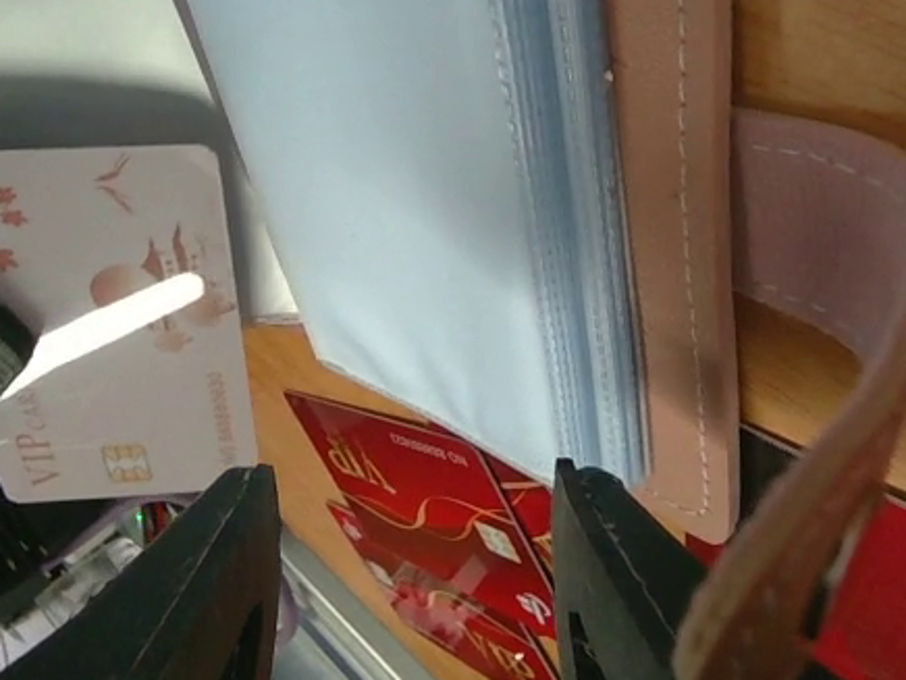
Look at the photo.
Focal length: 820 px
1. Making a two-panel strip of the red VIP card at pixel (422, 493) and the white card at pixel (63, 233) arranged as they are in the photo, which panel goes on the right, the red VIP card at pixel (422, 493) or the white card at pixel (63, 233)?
the red VIP card
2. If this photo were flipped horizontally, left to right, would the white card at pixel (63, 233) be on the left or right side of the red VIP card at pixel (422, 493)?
right
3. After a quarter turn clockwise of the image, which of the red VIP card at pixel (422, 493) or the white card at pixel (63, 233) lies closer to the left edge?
the red VIP card
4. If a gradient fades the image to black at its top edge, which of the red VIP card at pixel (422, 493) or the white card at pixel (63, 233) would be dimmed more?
the white card
